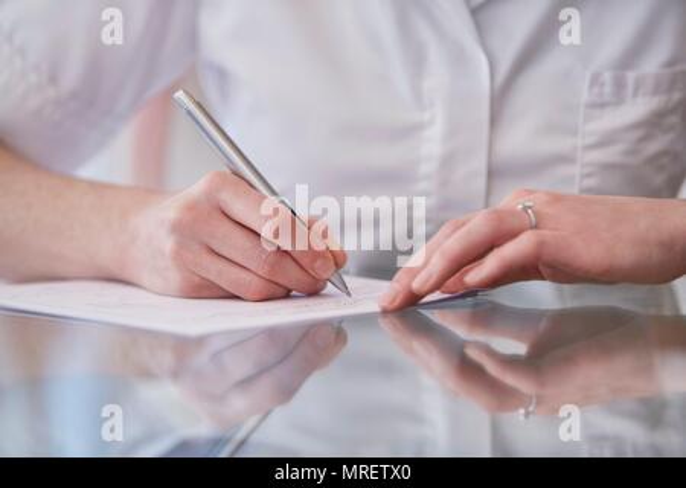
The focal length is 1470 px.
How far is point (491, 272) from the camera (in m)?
0.721
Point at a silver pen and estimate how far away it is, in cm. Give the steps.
Position in the image: (238, 160)
Edge pixels: (179, 90), (349, 295)
Size in the image = √((349 − 179)² + (295 − 90)²) = 266 px
Actual size ≈ 13.0 cm
Distance = focal length × actual size / size in the image = 1470 × 13.0 / 266 = 71.8 cm
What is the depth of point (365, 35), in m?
0.893
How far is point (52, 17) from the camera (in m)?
0.897
